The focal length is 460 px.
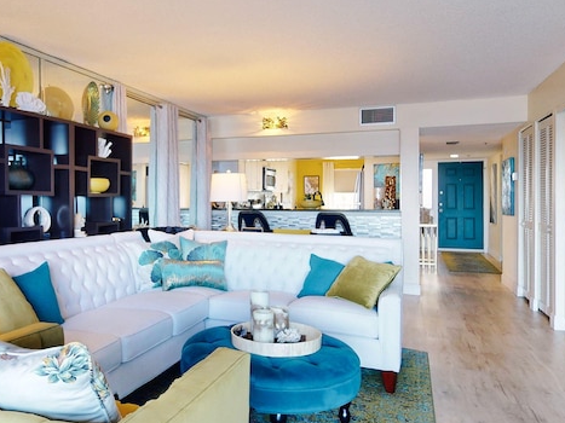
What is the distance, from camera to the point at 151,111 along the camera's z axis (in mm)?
5666

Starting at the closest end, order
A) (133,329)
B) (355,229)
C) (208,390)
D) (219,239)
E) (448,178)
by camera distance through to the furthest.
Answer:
(208,390), (133,329), (219,239), (355,229), (448,178)

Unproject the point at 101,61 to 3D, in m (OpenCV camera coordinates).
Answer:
(-1.69, -1.40, 4.16)

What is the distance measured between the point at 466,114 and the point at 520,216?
149 cm

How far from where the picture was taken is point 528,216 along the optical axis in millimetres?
5768

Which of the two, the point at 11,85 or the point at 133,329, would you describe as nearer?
the point at 133,329

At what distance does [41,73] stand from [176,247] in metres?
1.96

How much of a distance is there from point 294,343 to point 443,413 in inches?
42.3

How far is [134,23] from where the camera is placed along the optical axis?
10.8 feet

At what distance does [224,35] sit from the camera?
3570 millimetres

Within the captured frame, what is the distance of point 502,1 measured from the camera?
308cm

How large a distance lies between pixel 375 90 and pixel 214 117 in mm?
2695

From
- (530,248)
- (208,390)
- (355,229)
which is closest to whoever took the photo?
(208,390)

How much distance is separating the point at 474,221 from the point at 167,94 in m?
8.03

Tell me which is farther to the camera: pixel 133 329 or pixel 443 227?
pixel 443 227

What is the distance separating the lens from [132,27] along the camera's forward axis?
336cm

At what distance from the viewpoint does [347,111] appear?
655 centimetres

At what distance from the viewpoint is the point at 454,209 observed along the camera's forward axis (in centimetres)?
1094

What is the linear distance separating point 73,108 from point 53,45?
1.97 feet

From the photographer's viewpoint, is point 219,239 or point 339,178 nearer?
point 219,239

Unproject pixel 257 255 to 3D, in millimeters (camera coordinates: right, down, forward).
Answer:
(-223, 378, 3895)

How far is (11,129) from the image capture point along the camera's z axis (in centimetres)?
357

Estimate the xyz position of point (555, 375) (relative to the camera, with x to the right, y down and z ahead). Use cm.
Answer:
(191, 115, 331)
